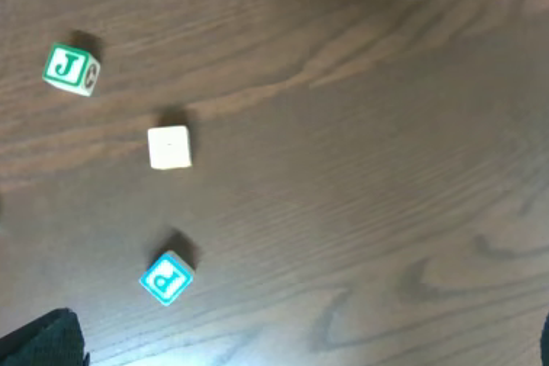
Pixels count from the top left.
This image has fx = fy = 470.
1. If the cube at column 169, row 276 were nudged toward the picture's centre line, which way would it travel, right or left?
Right.
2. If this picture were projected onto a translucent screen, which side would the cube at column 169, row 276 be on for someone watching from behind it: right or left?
Right.
